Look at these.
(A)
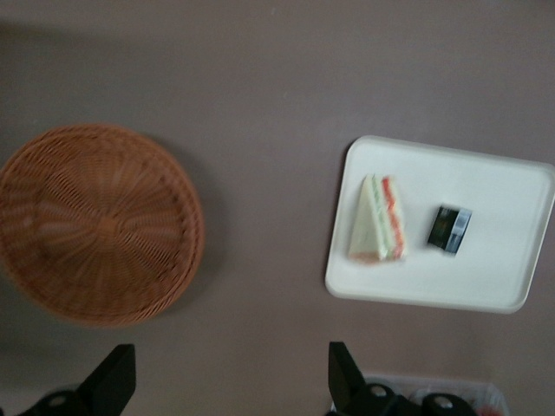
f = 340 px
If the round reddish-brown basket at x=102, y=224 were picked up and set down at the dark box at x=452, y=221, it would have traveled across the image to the right.
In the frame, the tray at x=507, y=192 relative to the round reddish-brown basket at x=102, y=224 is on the right.
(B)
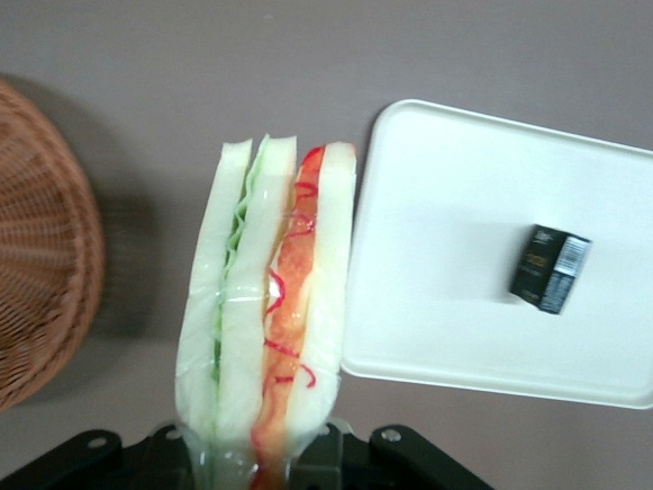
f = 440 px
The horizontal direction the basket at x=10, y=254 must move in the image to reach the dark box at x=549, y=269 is right.
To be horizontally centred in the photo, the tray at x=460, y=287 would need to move left.
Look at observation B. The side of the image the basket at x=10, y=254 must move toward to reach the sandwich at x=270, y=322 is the right.
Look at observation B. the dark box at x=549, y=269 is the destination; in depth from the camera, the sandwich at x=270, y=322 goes farther
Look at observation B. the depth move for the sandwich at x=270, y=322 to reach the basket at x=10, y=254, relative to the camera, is farther
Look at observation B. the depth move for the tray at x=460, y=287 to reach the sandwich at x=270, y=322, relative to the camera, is closer
